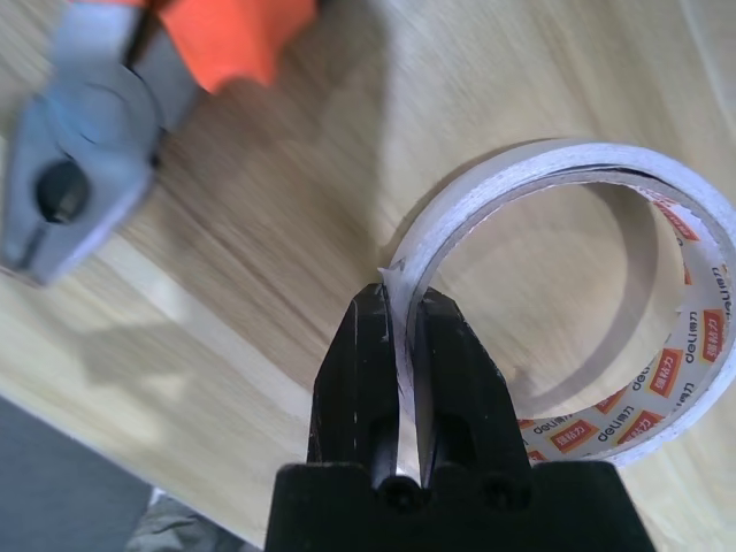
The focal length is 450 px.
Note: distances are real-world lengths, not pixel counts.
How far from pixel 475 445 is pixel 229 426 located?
0.302ft

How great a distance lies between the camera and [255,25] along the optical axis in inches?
3.32

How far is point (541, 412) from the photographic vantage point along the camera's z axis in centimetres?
16.2

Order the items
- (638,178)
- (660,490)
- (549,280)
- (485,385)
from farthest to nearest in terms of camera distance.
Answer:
(660,490)
(549,280)
(638,178)
(485,385)

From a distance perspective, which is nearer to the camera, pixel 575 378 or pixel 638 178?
pixel 638 178

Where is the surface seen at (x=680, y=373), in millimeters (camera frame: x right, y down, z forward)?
(99, 31, 143)

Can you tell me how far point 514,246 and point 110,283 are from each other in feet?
0.368

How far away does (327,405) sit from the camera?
8.3cm

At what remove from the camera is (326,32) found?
107 millimetres

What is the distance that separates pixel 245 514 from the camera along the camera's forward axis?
15.4 cm

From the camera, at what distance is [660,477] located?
0.585ft

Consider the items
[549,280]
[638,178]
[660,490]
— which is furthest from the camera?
[660,490]

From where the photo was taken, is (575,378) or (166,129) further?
(575,378)

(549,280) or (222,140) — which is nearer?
(222,140)

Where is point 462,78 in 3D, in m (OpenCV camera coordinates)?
(0.025, -0.049, 0.114)

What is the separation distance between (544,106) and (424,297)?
5.9 centimetres

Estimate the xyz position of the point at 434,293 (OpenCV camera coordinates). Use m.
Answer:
(0.018, 0.005, 0.117)

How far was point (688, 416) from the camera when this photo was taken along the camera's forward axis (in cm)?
13.6

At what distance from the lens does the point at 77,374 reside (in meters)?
0.126

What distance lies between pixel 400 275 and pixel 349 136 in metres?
0.038

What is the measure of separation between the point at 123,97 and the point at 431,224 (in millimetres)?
71

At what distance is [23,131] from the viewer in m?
0.086

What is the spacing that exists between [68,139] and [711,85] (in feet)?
0.502
